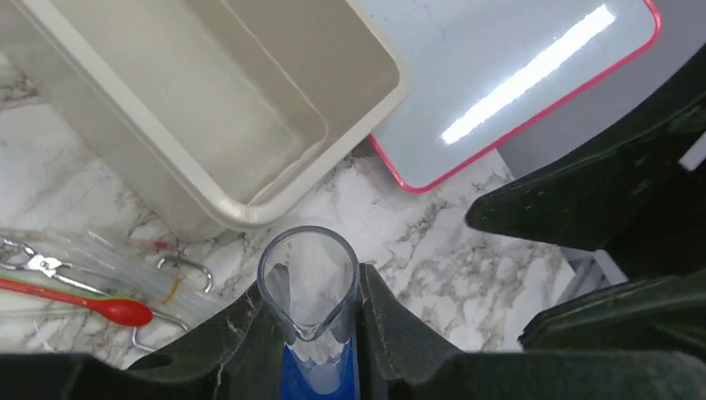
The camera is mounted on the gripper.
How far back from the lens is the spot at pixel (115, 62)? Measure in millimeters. about 394 mm
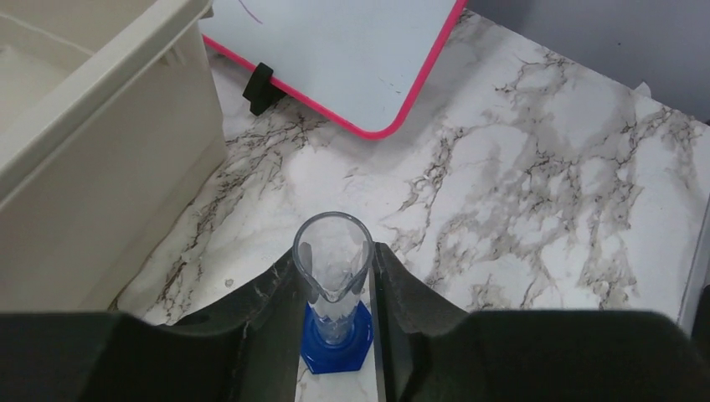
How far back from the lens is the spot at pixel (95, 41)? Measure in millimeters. about 262 mm
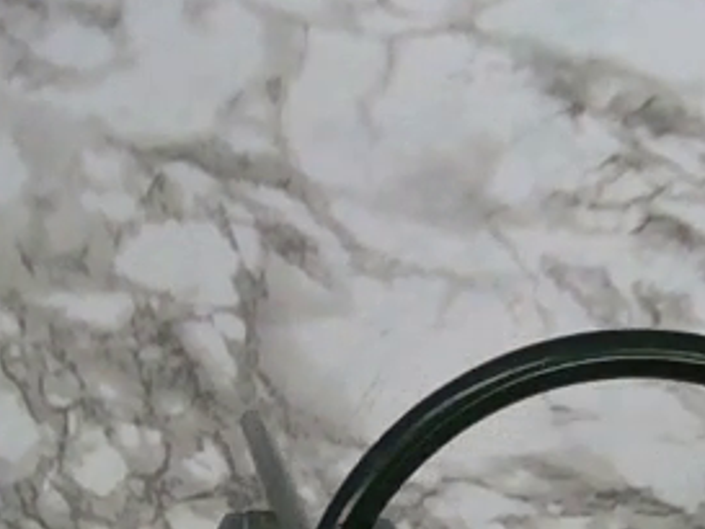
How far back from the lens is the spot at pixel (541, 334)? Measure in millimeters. about 475 mm
